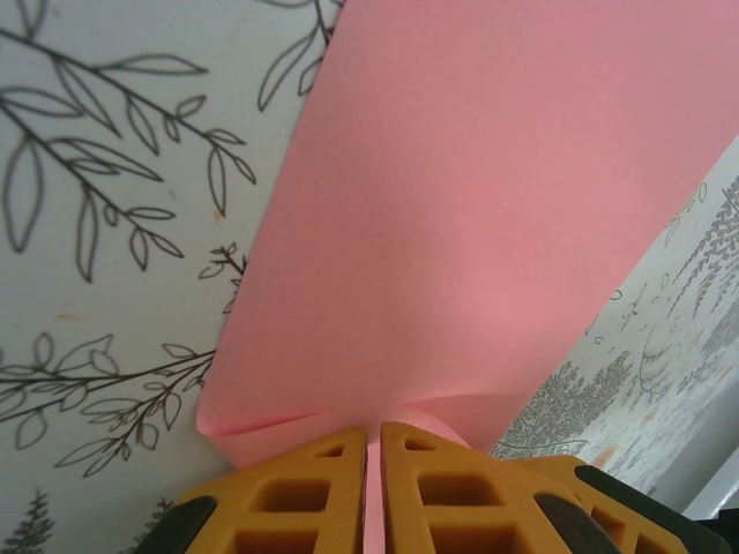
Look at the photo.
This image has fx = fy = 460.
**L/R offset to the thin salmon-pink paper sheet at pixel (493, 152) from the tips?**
Right: 0.018 m

